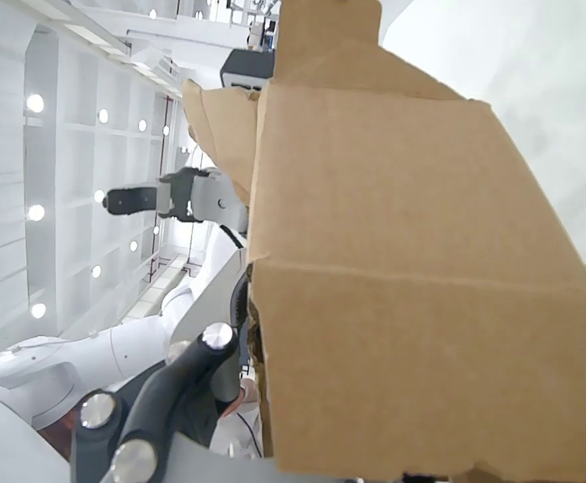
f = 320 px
[INFO] viewer distance to the carton at (416, 307): 0.06 m
[INFO] the spot at (44, 201) depth estimate: 4.11 m
[INFO] lens-to-spot at (9, 90) distance: 3.47 m
[INFO] distance camera to the spot at (582, 352): 0.06 m
[INFO] the spot at (572, 80) z distance from camera: 0.21 m
[INFO] point-to-point distance the carton at (416, 307)–the spot at (572, 80): 0.25 m
[INFO] excess range of the spot at (146, 292) relative to the spot at (28, 167): 2.48 m
[INFO] distance from the spot at (9, 90) to the spot at (146, 292): 4.28 m
